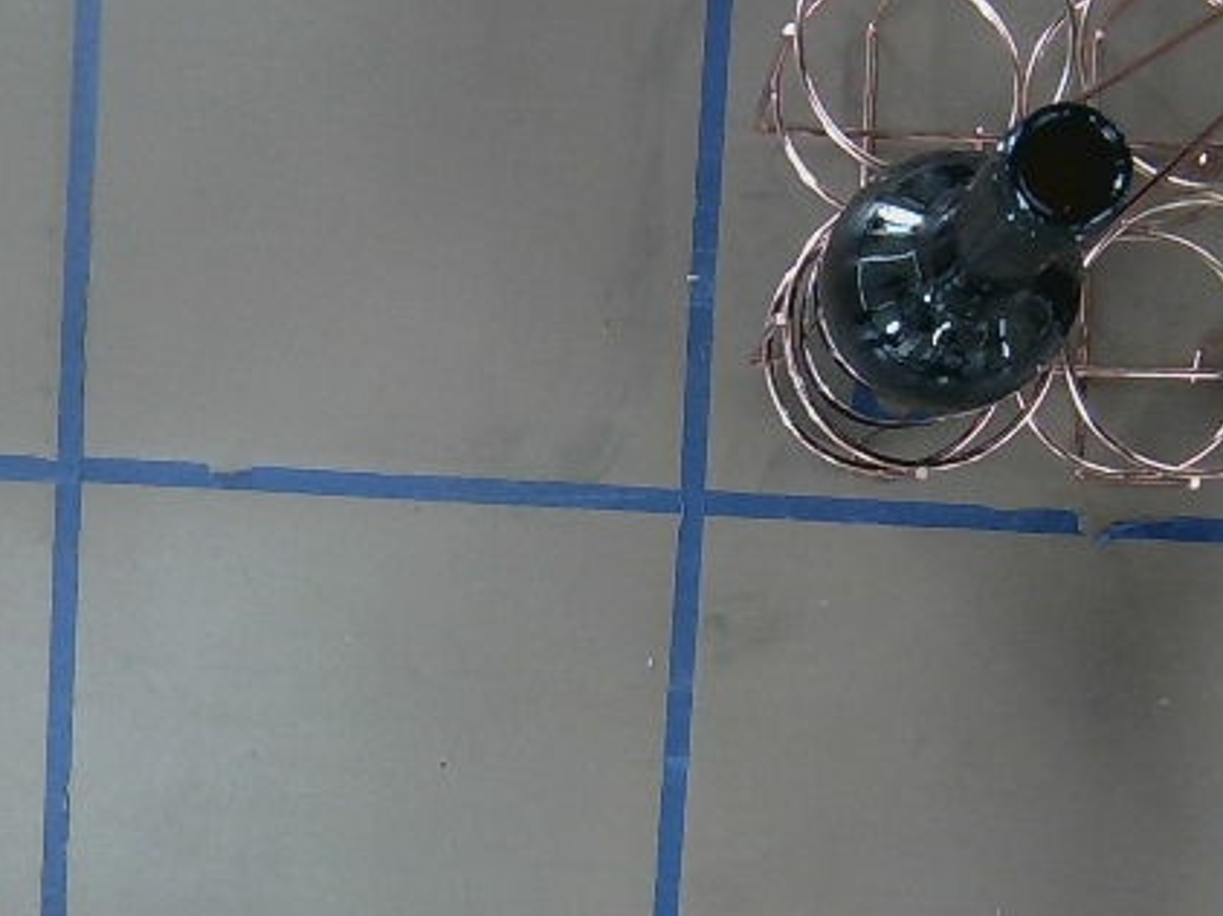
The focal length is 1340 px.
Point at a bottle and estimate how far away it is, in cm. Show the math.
Location: (952, 265)
Endpoints: (855, 196), (1079, 291)
Size in the image = sqrt((1079 - 855)^2 + (291 - 196)^2) = 243 px
Physical size: about 6.6 cm
Depth = focal length * physical size / size in the image = 1340 * 6.6 / 243 = 36.4 cm
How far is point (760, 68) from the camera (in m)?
0.520
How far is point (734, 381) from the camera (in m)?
0.527
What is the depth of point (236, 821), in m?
0.535
